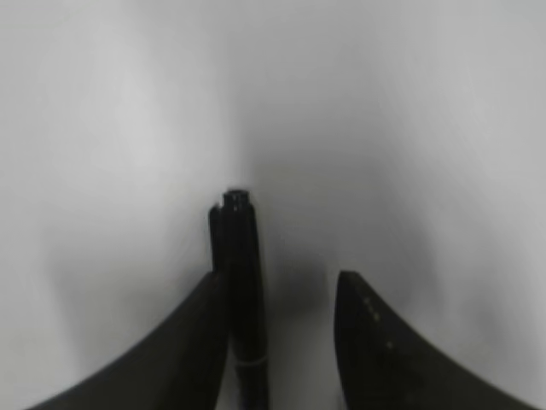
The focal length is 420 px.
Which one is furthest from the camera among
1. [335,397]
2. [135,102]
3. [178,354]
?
[335,397]

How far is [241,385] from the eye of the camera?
0.13m

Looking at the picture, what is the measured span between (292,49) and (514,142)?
0.236 ft

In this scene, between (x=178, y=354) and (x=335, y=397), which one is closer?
(x=178, y=354)

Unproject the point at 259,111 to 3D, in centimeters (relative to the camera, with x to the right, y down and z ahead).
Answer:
(-0.4, -2.2, 11.9)

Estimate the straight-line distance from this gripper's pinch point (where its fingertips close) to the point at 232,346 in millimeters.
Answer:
19

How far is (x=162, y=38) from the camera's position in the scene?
0.11m

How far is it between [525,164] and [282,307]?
8.6 centimetres

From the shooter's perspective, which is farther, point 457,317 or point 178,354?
point 457,317

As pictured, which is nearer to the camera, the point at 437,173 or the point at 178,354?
the point at 178,354

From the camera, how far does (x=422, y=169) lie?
12.6 cm

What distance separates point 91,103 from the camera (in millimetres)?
115

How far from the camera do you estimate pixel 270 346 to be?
132 millimetres

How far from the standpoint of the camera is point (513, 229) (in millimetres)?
131

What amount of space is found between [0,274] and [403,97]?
4.98 inches

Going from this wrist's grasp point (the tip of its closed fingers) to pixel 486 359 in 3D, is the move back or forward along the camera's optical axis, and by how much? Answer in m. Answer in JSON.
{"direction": "forward", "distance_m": 0.019}

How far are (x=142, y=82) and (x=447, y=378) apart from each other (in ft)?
0.33

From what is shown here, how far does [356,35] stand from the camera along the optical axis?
11.8 cm

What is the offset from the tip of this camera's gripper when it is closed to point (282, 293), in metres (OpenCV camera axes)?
(0.000, -0.004, 0.009)

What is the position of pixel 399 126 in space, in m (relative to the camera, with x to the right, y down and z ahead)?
(0.037, -0.018, 0.123)

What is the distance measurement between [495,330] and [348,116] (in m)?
0.09

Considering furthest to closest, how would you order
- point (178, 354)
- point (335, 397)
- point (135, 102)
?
point (335, 397)
point (135, 102)
point (178, 354)

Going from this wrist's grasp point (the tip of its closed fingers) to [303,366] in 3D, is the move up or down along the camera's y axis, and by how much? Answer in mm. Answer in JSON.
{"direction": "down", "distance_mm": 20}

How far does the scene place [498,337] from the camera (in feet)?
0.45

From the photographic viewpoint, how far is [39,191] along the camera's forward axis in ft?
0.39

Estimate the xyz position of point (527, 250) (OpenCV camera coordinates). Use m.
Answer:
(0.080, 0.019, 0.133)

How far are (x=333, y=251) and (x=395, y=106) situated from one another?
4.7cm
